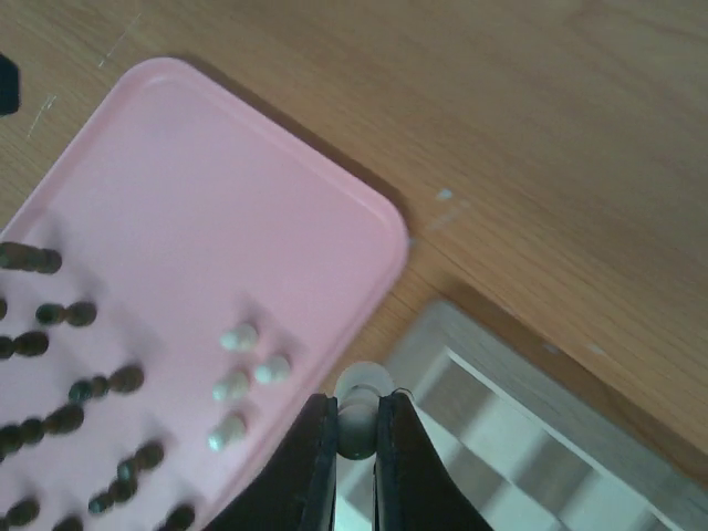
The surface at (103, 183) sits 284 mm from the camera.
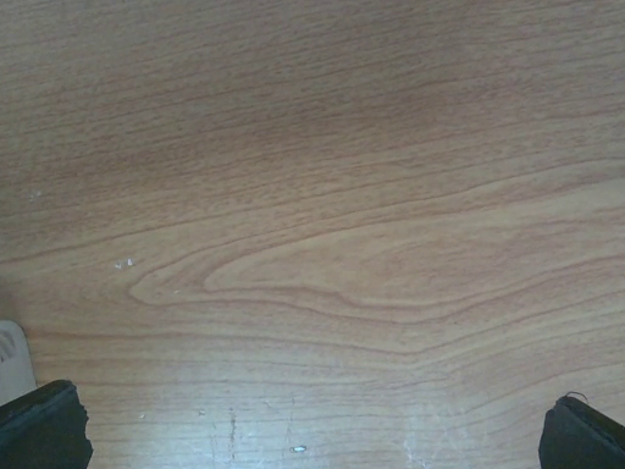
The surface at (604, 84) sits 152 mm from the camera.
